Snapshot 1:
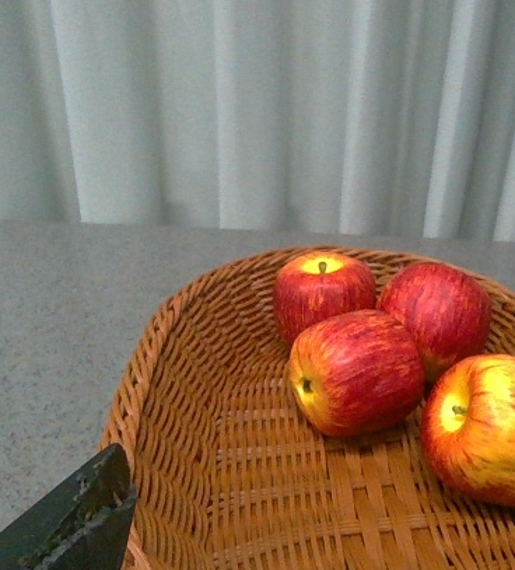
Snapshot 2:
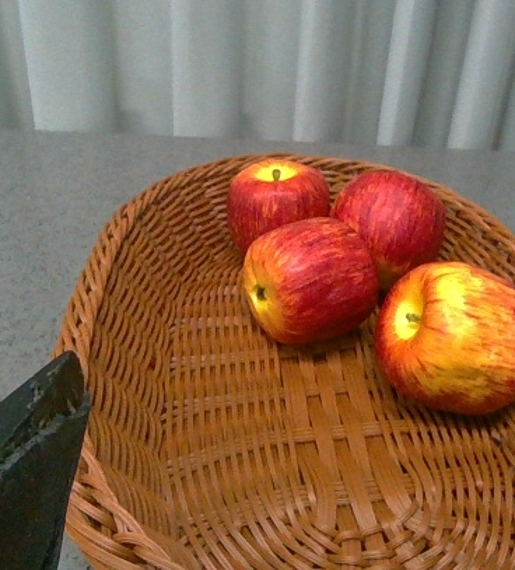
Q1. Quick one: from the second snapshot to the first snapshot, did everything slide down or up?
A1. down

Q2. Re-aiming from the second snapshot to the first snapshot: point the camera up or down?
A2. up

